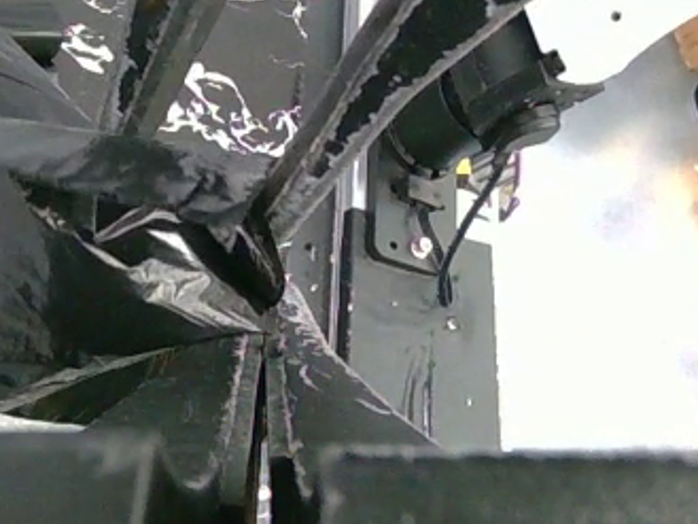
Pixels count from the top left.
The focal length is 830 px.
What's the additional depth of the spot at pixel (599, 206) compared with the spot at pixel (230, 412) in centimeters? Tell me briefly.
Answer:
61.0 cm more distance.
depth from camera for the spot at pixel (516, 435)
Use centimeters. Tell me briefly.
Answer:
Its depth is about 56.3 cm.
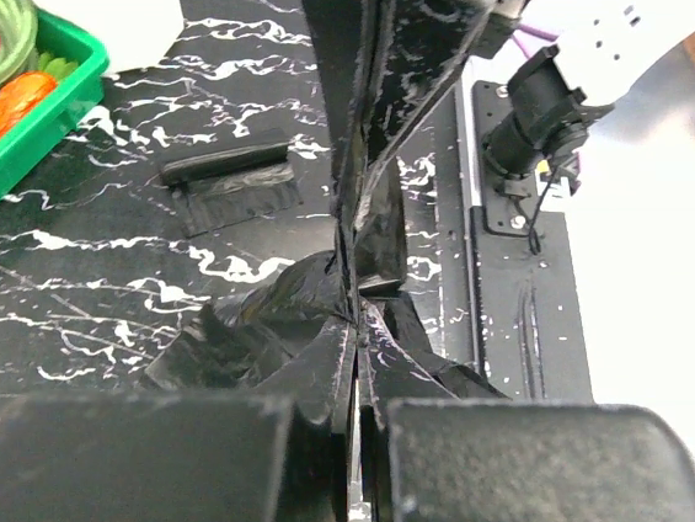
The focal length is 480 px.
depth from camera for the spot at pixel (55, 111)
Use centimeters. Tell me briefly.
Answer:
Its depth is about 39.2 cm.
